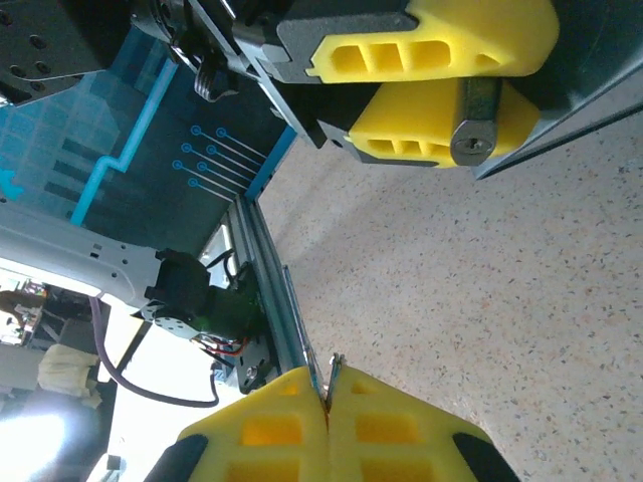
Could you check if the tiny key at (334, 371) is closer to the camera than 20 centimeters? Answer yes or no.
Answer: yes
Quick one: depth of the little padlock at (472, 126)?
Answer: 11.5 centimeters
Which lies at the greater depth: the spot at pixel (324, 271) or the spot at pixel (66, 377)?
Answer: the spot at pixel (66, 377)
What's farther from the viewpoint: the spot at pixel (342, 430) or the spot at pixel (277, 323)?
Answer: the spot at pixel (277, 323)
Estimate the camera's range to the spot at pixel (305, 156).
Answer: 59.8 centimeters
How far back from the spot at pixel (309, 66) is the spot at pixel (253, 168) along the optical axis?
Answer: 64.2 centimeters
